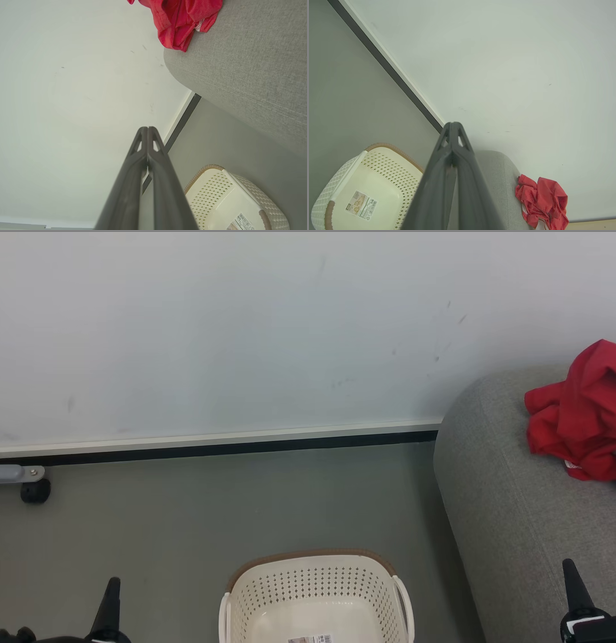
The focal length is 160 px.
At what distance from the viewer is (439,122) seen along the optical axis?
79.3 cm

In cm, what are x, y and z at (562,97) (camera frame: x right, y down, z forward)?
(42.0, -7.4, 67.0)

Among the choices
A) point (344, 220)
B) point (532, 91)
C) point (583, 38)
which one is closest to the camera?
point (344, 220)

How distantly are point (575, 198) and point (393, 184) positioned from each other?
127.4cm

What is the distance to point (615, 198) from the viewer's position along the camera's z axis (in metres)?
1.067

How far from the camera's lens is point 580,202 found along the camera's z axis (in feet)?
3.732

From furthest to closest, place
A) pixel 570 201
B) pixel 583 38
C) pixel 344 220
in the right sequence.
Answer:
pixel 570 201
pixel 583 38
pixel 344 220

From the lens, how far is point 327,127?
39.6cm

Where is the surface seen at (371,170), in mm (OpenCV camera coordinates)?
(-288, 177, 457)

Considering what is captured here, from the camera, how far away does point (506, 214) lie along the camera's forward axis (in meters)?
0.513

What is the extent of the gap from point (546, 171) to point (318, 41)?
1.249 m

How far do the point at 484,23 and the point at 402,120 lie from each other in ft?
1.624

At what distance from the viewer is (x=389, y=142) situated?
0.565 m

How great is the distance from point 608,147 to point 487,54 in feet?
2.600

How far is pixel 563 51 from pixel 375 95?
0.713 metres

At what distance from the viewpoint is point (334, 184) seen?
287mm

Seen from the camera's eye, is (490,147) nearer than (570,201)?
Yes

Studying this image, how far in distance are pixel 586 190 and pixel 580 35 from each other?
102.9 cm

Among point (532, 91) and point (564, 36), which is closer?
point (564, 36)

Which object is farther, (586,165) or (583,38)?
(586,165)

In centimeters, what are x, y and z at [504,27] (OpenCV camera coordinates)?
(14.4, -29.8, 53.9)

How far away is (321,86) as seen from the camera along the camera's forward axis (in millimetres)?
418

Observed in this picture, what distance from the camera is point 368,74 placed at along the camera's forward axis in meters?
0.583
